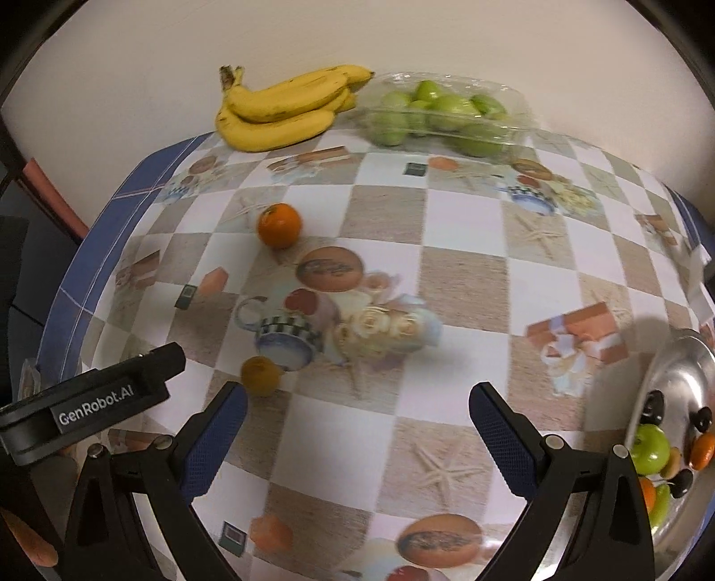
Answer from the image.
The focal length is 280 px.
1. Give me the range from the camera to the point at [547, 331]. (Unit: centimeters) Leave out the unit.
15.5
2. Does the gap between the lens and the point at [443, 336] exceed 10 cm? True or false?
True
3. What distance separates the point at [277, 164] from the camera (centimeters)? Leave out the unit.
27.8
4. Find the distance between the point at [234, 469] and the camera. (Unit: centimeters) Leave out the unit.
14.7
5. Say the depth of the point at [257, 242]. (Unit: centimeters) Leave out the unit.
22.6
